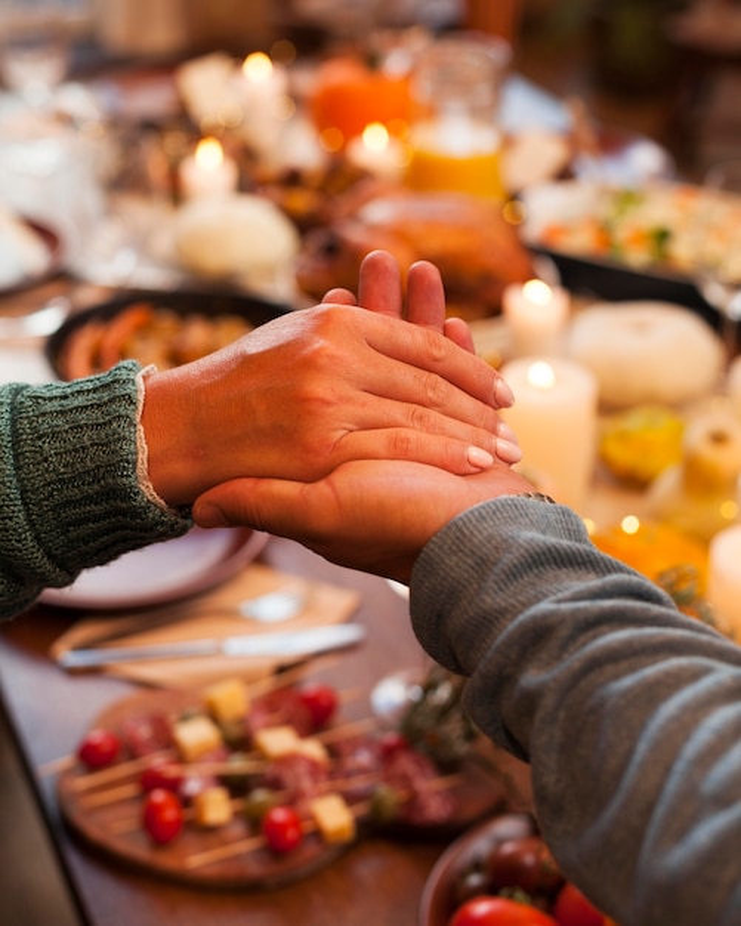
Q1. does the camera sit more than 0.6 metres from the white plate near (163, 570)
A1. Yes.

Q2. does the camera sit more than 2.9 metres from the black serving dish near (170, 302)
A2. No.

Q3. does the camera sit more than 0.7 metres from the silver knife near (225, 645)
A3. Yes.

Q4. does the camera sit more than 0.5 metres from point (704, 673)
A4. Yes.

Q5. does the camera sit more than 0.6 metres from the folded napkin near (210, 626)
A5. Yes.

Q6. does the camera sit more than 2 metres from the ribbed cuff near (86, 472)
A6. No.

